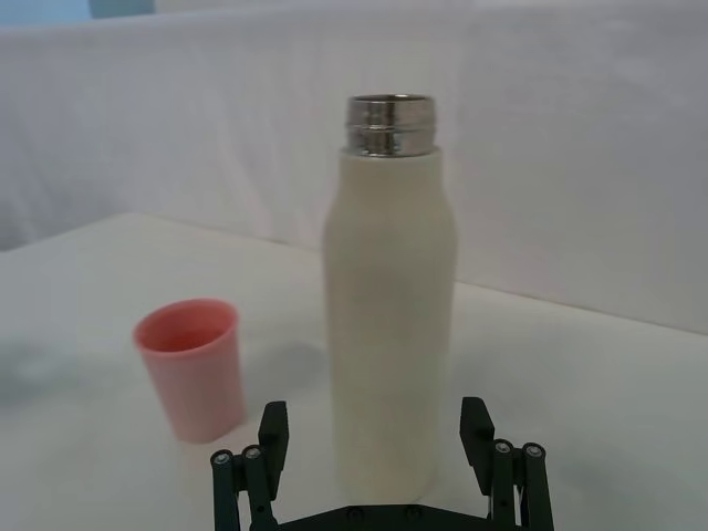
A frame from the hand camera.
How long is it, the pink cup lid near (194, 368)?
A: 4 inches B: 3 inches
A
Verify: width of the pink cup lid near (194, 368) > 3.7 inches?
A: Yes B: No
B
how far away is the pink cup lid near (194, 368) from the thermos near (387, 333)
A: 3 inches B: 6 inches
B
